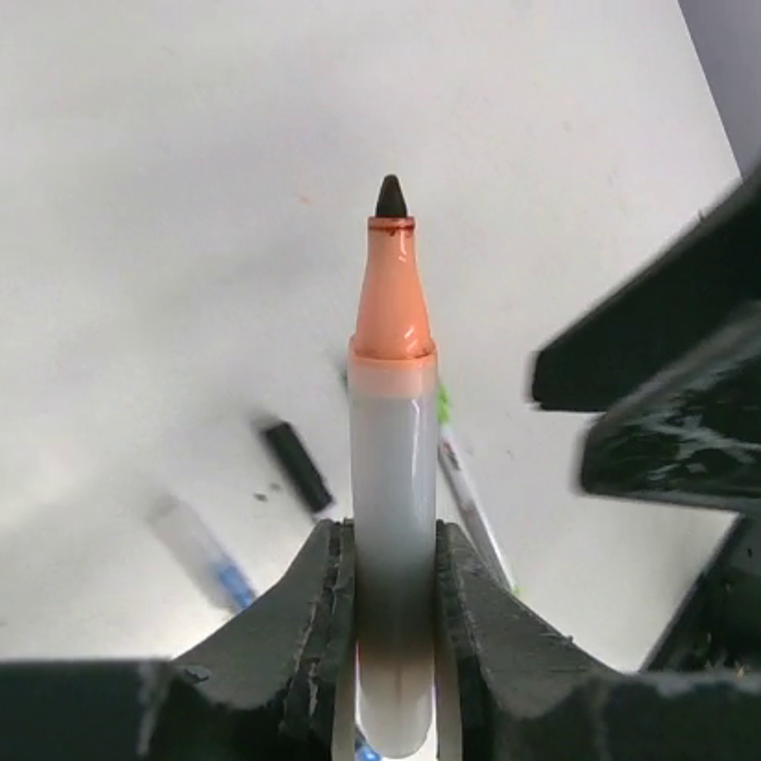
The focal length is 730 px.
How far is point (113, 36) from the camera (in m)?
0.272
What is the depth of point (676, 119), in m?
0.529
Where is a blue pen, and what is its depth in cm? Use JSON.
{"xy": [174, 521], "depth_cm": 27.1}
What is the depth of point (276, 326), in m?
0.305
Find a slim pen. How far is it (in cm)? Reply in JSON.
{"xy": [392, 350], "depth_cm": 10.8}
